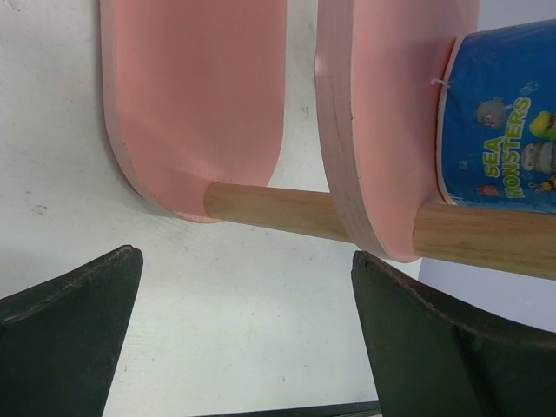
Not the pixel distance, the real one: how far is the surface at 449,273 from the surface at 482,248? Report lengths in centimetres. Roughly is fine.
77 centimetres
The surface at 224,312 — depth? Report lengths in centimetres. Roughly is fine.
38 centimetres
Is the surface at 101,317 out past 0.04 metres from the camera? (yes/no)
yes
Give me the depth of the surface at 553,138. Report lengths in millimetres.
170 millimetres
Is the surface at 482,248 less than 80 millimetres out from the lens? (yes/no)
no
